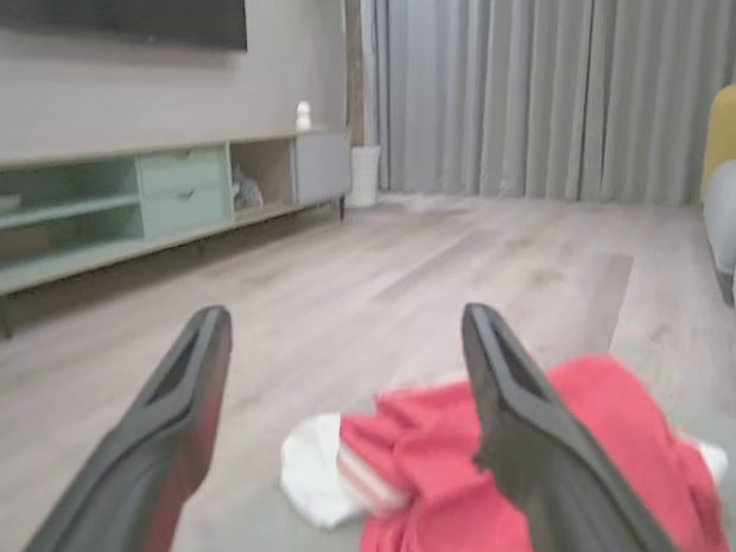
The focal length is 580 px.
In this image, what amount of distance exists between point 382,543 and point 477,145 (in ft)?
12.184

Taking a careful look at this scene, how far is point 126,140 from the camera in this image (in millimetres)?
2239

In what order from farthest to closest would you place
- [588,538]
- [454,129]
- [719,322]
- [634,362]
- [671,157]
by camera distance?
[454,129], [671,157], [719,322], [634,362], [588,538]

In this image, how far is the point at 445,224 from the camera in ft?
9.762

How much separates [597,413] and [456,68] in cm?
373.4

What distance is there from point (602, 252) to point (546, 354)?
1104mm

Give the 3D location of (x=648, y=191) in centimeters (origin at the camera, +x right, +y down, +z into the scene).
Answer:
(164.4, -49.1, 346.2)

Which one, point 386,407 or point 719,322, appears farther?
point 719,322

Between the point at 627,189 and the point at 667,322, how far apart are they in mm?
2093

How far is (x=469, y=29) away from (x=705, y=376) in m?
2.947

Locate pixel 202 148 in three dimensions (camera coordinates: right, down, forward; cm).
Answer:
(-62.0, -47.5, 216.1)

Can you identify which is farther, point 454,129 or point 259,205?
point 454,129

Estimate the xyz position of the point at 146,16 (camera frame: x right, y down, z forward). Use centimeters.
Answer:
(-82.7, -97.3, 213.4)

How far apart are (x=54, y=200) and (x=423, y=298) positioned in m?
1.283

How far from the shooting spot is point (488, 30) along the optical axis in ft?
11.922

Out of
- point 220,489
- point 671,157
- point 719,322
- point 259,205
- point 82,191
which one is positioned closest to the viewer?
point 220,489

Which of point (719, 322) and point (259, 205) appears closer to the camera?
point (719, 322)

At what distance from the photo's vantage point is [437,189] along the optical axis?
3981 millimetres

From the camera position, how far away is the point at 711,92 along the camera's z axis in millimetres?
3222

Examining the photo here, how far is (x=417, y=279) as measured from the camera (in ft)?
6.821

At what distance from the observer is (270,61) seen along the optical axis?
2970 mm

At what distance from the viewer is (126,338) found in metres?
1.598

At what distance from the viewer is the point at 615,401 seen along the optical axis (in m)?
0.339
